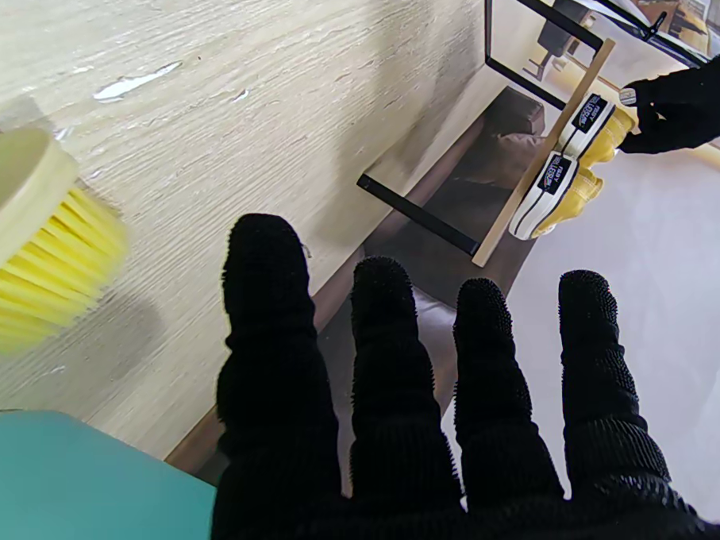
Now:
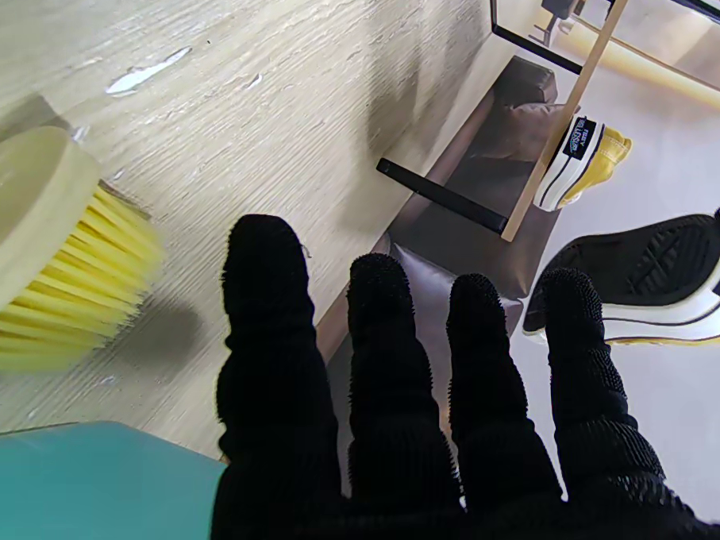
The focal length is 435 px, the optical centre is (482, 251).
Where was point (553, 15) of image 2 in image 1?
[548, 52]
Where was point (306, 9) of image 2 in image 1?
[299, 33]
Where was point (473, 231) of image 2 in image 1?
[447, 252]
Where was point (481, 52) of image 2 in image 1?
[473, 81]
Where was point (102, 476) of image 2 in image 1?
[41, 464]
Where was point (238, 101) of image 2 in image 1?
[223, 112]
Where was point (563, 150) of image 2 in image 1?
[538, 183]
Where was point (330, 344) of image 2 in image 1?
hidden
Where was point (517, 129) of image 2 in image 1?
[502, 157]
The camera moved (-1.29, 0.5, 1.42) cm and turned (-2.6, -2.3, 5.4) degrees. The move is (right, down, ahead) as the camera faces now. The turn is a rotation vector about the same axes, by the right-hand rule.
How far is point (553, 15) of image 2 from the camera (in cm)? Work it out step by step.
In image 1: (548, 52)
Lens distortion: small
Without the rotation = (548, 52) rotated by (2.6, 2.3, -5.4) degrees = (547, 20)
Disparity in x = 547 − 553 = -6 px, too small to triangulate
Estimated depth ≈ 85.3 cm
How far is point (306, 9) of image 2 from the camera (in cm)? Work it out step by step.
In image 1: (299, 33)
Lens distortion: small
Without the rotation = (299, 33) rotated by (2.6, 2.3, -5.4) degrees = (295, 29)
Disparity in y = 29 − 9 = 20 px
Pixels from centre = 29 − 251 = -222 px
Depth = (focal length × move down − pixels from centre × move ahead) ÷ disparity = (435 × 0.5 − (-222) × 1.42) ÷ 20 = (217.5 − (-315.24)) ÷ 20 = 532.74 ÷ 20 = 26.6 cm
